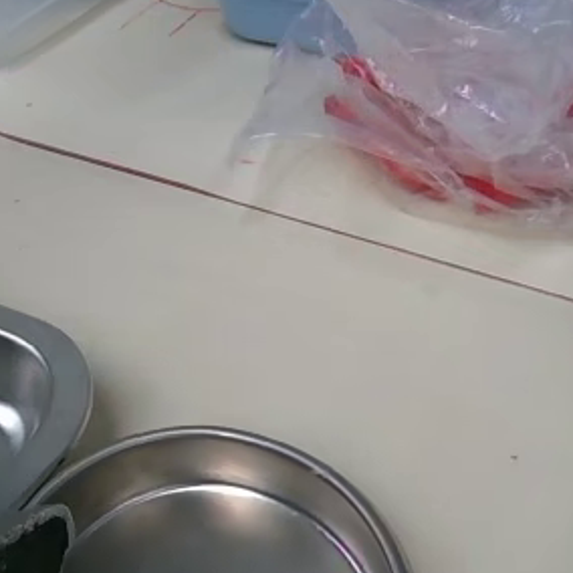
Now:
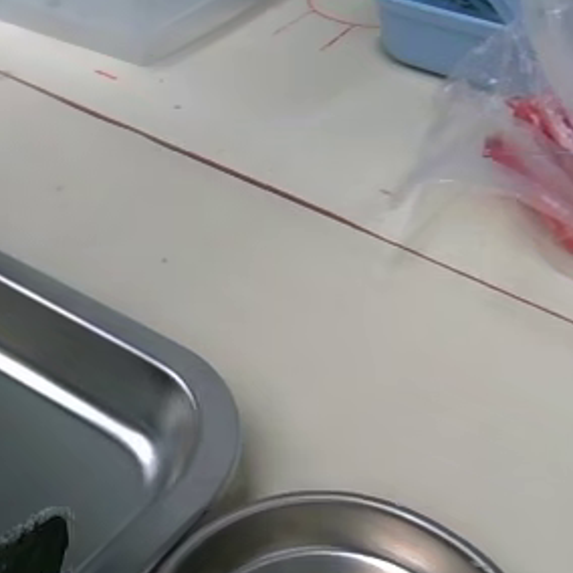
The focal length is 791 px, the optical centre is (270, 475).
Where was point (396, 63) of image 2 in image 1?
[240, 40]
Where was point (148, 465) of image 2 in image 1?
[11, 430]
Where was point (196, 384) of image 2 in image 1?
[48, 349]
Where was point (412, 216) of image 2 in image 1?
[261, 178]
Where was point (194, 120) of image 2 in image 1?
[47, 114]
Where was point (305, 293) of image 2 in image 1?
[160, 260]
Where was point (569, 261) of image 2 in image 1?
[409, 199]
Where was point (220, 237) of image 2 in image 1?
[77, 219]
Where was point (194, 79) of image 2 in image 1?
[46, 77]
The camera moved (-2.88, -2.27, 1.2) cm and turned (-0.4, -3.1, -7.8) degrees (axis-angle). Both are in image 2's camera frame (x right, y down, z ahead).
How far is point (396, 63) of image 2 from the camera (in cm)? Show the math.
In image 1: (240, 40)
Lens distortion: small
With the camera's turn undone = (240, 40) rotated by (0.4, 3.1, 7.8) degrees = (343, 35)
Shift in x = 343 − 396 = -53 px
Pixels from centre = 343 − 270 = 73 px
Depth = (focal length × move right − pixels from centre × move ahead) / shift = (791 × (-2.88) − 73 × 1.2) / (-53) = (-2278.08 − 87.6) / (-53) = -2365.68 / (-53) = 44.6 cm
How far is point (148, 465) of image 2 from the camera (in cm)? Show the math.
In image 1: (11, 430)
Lens distortion: small
With the camera's turn undone = (11, 430) rotated by (0.4, 3.1, 7.8) degrees = (66, 394)
Shift in x = 66 − 148 = -82 px
Pixels from centre = 66 − 270 = -204 px
Depth = (focal length × move right − pixels from centre × move ahead) / shift = (791 × (-2.88) − (-204) × 1.2) / (-82) = (-2278.08 − (-244.8)) / (-82) = -2033.28 / (-82) = 24.8 cm
